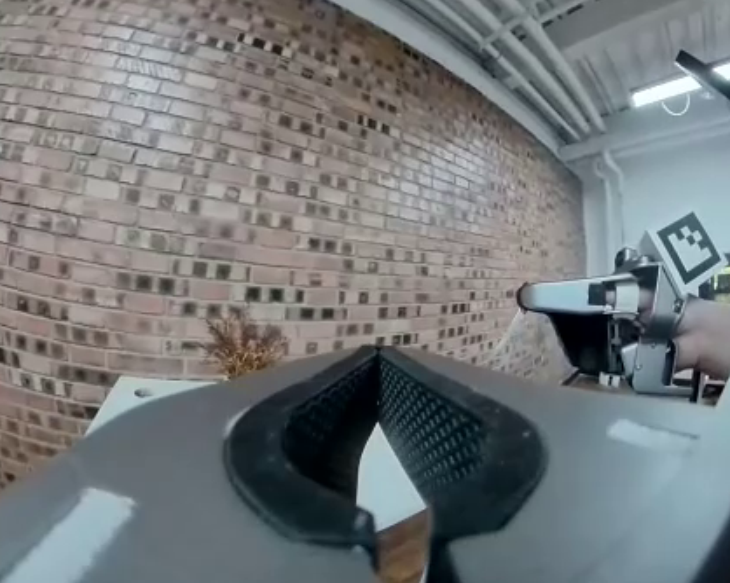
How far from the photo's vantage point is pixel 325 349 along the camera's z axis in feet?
3.169

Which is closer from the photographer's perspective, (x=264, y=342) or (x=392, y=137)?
(x=264, y=342)

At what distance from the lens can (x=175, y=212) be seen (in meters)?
0.655

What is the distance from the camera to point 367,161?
3.145ft

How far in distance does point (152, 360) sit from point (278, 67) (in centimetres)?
107.5

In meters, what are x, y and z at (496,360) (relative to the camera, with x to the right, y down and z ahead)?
(0.799, 0.451, 1.554)

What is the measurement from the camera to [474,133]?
4.276 feet

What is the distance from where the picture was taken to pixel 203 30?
546 millimetres

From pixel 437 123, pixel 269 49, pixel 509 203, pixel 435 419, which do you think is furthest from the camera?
pixel 509 203

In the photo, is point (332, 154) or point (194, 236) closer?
point (194, 236)

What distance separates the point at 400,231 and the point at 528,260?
3.885 ft

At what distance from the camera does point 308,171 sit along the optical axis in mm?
844

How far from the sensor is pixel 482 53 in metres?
1.315

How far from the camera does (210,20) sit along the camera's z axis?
0.544 metres

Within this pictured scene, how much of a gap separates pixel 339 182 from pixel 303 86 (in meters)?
0.405

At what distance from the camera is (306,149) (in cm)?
82.8

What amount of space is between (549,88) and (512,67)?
0.392 m

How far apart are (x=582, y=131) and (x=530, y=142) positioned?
2.505 feet

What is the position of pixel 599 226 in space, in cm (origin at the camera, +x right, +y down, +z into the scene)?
(275.9, -61.5, 239.8)

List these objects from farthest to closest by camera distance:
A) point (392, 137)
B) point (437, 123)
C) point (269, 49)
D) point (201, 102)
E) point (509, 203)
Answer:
point (509, 203), point (437, 123), point (392, 137), point (269, 49), point (201, 102)

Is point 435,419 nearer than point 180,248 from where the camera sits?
Yes

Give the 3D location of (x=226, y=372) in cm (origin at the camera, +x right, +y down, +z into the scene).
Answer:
(-34.4, 21.5, 63.5)

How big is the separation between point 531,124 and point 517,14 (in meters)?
1.143
